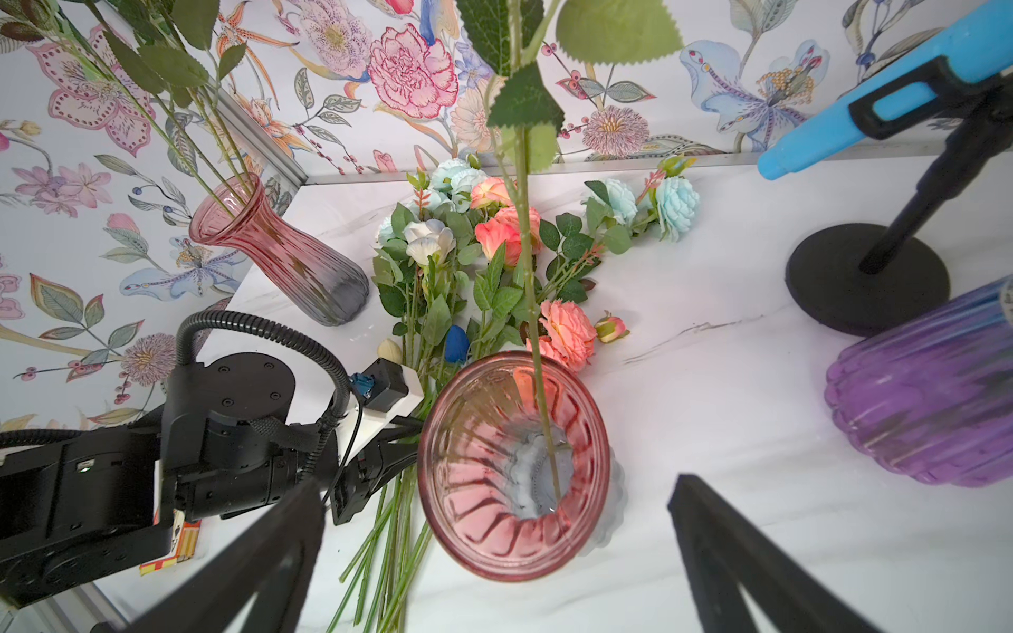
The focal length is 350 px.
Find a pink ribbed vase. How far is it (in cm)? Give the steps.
Position in the image: (514, 549)
Edge pixels: (418, 466), (610, 466)
Size in the image = 610 - 418 = 192 px
Physical size ≈ 9.7 cm
Depth = focal length · physical size / size in the image = 350 · 9.7 / 192 = 17.7 cm
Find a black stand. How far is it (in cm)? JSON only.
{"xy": [866, 274], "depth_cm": 33.0}
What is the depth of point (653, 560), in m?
0.304
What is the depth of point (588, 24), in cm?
11.4
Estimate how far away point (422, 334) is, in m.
0.466
